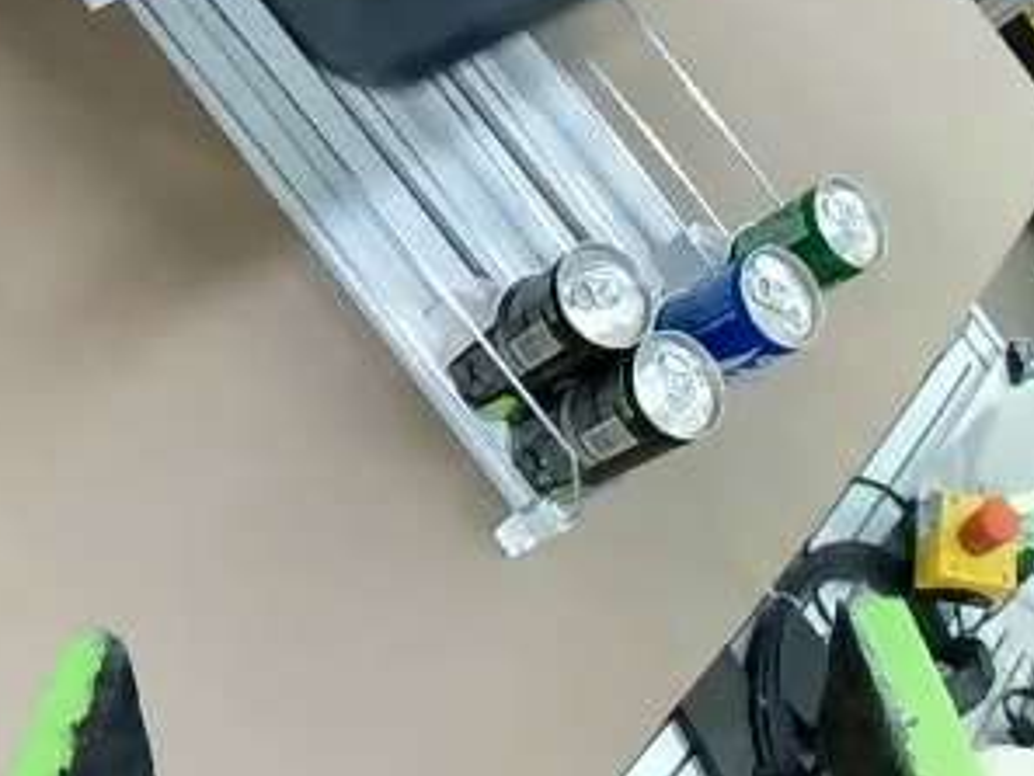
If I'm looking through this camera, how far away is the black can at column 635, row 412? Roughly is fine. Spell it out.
Fifty-five centimetres
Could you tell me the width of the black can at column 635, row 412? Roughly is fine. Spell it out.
Five centimetres
